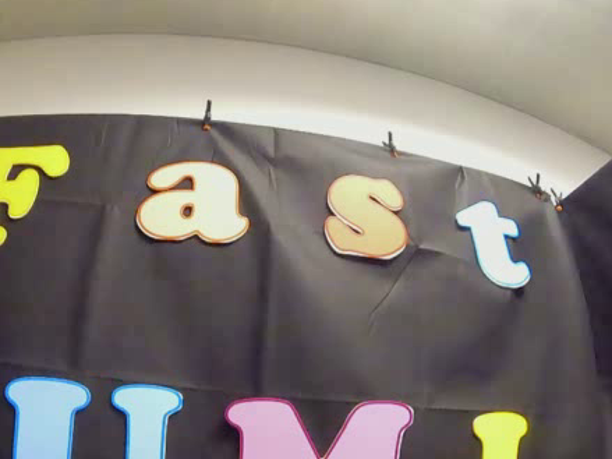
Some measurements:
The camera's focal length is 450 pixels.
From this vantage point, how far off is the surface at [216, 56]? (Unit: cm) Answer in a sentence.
Measured from the camera, the surface at [216, 56] is 166.2 cm away.
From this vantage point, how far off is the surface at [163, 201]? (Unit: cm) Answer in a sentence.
Measured from the camera, the surface at [163, 201] is 92.2 cm away.
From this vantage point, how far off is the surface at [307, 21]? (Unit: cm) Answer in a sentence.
Measured from the camera, the surface at [307, 21] is 174.2 cm away.
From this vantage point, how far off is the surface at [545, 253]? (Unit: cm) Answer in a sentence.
Measured from the camera, the surface at [545, 253] is 110.1 cm away.
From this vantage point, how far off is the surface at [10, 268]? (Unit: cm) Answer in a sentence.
Measured from the camera, the surface at [10, 268] is 75.7 cm away.
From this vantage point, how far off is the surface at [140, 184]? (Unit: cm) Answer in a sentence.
Measured from the camera, the surface at [140, 184] is 94.2 cm away.
